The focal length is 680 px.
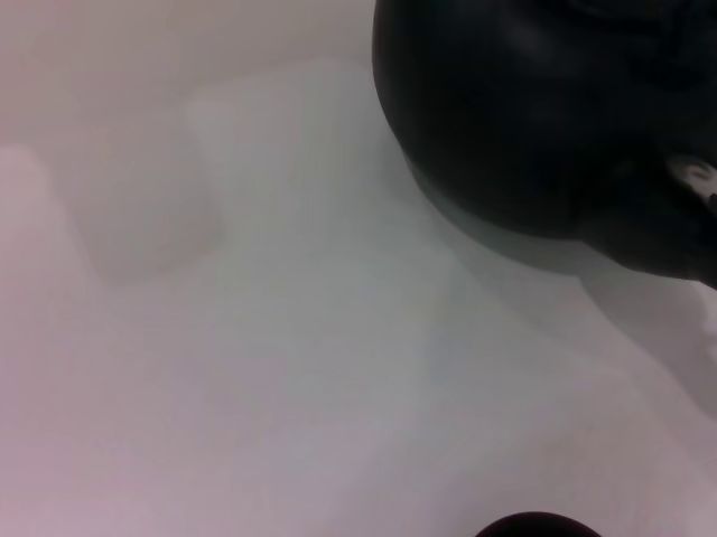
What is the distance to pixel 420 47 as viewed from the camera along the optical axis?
0.182 meters

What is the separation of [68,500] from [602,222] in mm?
164

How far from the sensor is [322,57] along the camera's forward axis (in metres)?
0.265

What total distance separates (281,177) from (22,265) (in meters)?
0.089

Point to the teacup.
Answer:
(537, 524)

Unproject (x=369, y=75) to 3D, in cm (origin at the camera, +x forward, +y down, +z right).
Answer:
(26.2, -7.5, 0.1)

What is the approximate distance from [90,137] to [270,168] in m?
0.065

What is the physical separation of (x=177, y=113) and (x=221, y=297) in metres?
0.076

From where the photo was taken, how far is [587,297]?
8.88 inches

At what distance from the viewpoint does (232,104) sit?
0.829 feet

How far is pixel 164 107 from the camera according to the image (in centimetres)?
25.0

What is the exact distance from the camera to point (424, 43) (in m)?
0.180

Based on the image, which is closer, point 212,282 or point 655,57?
point 655,57

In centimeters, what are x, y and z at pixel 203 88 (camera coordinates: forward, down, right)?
(25.5, -6.8, -6.1)

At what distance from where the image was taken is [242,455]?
0.199m

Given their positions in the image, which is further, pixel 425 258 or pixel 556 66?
pixel 425 258

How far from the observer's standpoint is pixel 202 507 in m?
0.193
